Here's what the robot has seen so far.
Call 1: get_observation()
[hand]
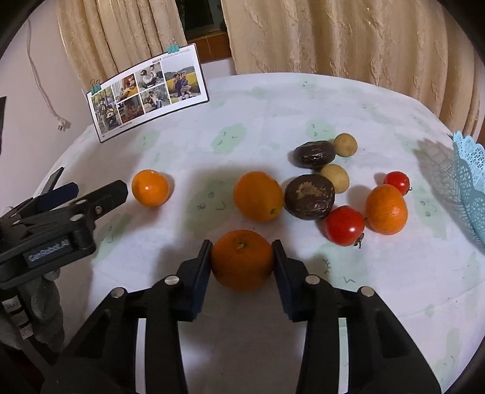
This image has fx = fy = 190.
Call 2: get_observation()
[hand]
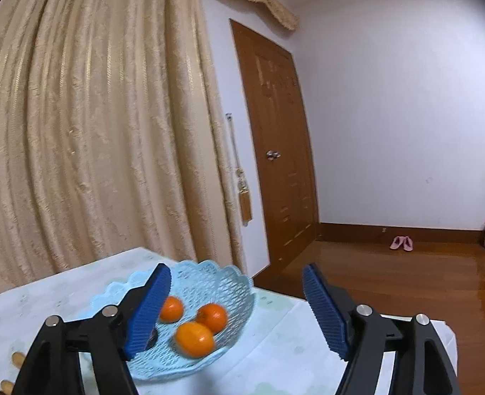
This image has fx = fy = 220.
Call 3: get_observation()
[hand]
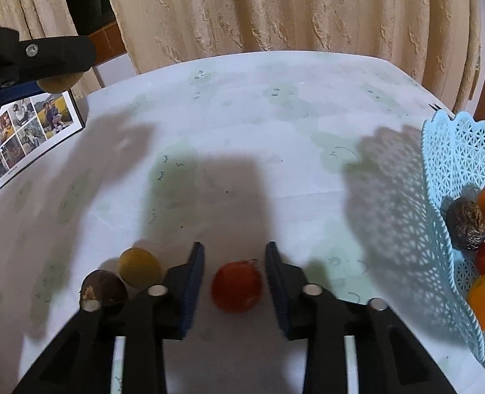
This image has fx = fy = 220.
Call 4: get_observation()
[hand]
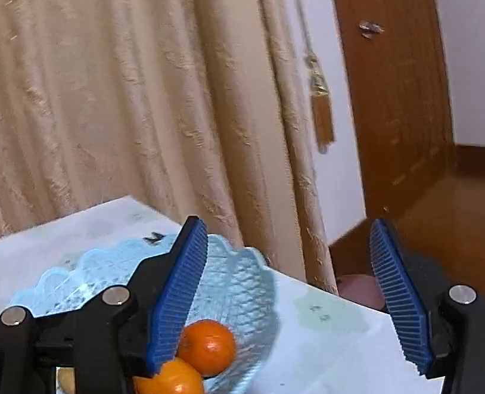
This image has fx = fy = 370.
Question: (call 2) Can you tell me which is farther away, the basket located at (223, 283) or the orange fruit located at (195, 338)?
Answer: the basket

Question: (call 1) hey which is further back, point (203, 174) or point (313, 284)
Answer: point (203, 174)

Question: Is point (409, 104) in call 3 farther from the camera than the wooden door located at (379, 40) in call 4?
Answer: nope

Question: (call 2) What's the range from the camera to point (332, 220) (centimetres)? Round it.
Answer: 232 cm

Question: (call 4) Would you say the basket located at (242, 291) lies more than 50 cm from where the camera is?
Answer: nope

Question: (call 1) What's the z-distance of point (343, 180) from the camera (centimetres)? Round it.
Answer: 14 cm

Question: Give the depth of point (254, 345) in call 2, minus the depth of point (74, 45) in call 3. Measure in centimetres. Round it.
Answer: 14 cm

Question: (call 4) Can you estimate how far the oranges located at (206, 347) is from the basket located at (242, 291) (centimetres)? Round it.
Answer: 6 cm

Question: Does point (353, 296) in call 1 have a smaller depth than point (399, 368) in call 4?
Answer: yep

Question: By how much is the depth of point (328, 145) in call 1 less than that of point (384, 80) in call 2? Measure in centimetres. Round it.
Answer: 148 cm

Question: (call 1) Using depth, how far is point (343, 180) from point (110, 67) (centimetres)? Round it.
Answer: 93 cm

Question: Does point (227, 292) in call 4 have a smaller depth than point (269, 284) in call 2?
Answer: yep

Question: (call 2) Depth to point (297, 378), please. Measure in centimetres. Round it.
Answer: 14 cm

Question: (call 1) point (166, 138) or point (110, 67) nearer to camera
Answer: point (166, 138)

